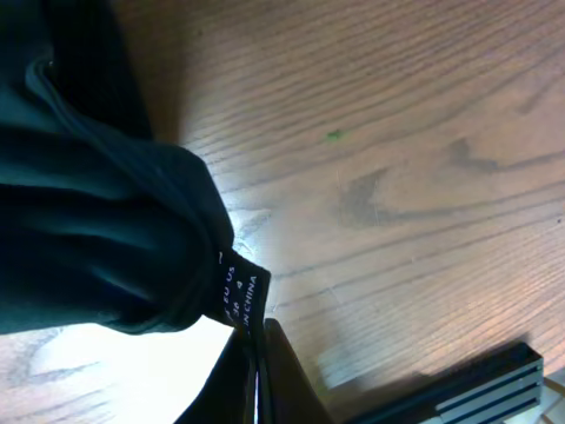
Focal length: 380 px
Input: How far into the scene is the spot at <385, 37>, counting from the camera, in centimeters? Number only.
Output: 21.2
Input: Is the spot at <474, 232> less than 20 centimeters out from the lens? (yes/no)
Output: No.
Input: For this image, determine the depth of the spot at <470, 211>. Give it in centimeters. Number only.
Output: 27.5
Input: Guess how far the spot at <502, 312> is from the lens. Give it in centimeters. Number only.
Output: 32.5
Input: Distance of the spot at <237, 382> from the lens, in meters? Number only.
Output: 0.067
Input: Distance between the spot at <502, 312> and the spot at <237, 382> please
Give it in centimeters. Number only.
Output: 32.3
